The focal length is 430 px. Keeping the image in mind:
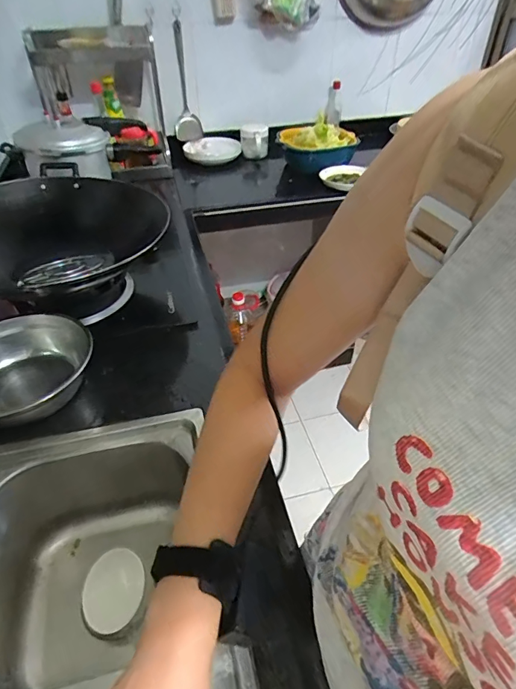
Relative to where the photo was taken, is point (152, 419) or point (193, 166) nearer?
point (152, 419)

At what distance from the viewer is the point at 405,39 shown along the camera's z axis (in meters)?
1.390

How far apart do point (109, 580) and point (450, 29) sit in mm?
1795

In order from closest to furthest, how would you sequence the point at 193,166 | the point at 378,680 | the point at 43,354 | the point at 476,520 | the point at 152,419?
the point at 476,520
the point at 378,680
the point at 152,419
the point at 43,354
the point at 193,166

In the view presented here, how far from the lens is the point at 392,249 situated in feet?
0.864

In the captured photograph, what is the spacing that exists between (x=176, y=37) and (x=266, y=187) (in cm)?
50.2

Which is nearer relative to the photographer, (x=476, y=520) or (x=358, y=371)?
(x=476, y=520)

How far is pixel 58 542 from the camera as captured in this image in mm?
695

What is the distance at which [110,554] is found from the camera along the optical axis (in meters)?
0.656

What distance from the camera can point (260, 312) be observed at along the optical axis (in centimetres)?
171.5

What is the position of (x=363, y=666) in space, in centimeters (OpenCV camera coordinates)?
(7.6, 23.3, 31.4)

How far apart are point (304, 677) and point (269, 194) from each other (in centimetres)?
139.1

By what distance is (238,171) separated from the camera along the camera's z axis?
1.486 metres

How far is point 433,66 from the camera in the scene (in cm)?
149.8

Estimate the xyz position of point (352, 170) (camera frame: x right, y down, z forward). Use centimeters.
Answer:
(28.8, -52.7, 131.4)

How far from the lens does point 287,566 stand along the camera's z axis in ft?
1.621

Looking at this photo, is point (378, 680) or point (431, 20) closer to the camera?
point (378, 680)

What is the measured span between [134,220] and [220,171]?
573mm

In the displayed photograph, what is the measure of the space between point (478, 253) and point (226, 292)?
1.826 m

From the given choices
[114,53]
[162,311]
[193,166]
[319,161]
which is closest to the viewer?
[162,311]

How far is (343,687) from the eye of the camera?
0.350 metres

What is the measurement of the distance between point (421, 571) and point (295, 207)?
1.223 m

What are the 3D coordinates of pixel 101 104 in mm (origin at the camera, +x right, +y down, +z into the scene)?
(-477, -732, 1323)
